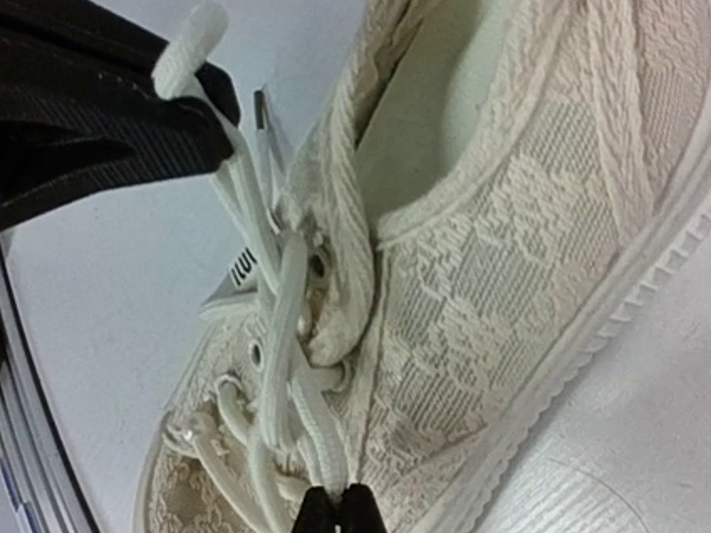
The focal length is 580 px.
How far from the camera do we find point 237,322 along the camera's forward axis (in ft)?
0.456

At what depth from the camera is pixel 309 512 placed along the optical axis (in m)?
0.085

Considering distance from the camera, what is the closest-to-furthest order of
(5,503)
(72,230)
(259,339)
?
(259,339)
(72,230)
(5,503)

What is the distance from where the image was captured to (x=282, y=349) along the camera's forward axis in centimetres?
10.8

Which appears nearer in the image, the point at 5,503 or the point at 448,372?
the point at 448,372

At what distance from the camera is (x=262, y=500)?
0.127m

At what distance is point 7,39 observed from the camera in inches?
3.19

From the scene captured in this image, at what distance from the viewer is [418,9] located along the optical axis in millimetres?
106

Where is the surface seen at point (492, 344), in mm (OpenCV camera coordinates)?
(22, 13, 93)

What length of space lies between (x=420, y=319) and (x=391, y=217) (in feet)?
0.062

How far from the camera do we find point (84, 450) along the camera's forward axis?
0.299 metres

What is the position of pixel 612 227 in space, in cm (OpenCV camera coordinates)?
(4.0, -0.6, 8.4)

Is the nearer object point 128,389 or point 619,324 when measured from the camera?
point 619,324

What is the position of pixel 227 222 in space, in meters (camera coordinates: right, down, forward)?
(-0.051, -0.017, 0.226)

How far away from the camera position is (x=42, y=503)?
313 mm

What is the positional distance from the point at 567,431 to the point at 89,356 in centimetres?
25.6

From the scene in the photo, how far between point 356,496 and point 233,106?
70mm

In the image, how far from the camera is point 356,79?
10.3 centimetres

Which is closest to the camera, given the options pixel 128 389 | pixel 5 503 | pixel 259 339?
pixel 259 339

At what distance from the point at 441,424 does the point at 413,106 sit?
2.47 inches

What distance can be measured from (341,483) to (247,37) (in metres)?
0.193

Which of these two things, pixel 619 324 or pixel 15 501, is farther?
pixel 15 501

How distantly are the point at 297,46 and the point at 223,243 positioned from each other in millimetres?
83
